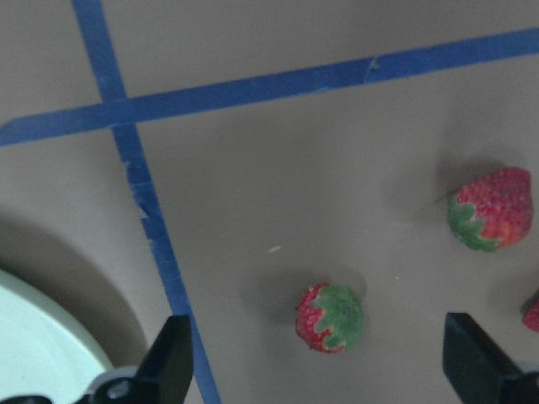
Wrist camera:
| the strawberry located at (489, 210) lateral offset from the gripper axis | Right by 2.7 inches |
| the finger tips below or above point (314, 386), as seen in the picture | Above |
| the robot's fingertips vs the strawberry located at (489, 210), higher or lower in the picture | Lower |
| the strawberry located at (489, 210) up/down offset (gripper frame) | Up by 1.6 inches |
